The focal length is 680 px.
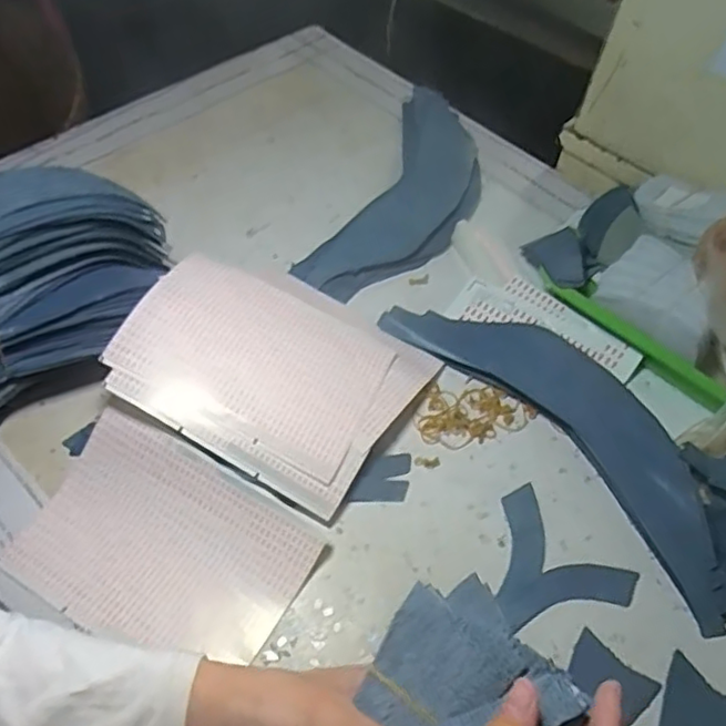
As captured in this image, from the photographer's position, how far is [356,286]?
2.264ft

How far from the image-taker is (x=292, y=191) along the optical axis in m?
0.77

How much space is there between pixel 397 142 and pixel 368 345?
0.33 metres

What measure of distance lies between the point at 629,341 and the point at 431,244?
220 millimetres

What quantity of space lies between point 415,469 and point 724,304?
0.985 ft

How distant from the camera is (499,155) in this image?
0.82 meters

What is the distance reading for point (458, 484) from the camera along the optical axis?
0.57 meters

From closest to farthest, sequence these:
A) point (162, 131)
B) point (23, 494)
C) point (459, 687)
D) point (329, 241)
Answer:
point (459, 687)
point (23, 494)
point (329, 241)
point (162, 131)

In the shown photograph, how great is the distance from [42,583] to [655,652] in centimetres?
45.4

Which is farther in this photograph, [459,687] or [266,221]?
[266,221]

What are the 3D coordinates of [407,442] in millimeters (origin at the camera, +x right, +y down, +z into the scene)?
(38, 68, 588)

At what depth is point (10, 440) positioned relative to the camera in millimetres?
560

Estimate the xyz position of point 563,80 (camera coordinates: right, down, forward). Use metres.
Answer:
(0.313, -0.441, 1.068)

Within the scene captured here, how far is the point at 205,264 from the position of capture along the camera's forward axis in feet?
1.97

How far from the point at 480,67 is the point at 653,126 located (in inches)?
17.88

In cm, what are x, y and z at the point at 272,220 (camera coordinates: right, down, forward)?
(-9.7, -15.3, 73.3)

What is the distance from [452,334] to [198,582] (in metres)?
0.32

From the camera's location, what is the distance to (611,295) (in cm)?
63.6

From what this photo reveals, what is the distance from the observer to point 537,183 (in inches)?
31.82

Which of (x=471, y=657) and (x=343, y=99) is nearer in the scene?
(x=471, y=657)

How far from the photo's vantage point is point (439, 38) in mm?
1061

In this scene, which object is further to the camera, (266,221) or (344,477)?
(266,221)

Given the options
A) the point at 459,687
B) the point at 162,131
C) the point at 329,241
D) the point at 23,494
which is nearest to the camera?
the point at 459,687
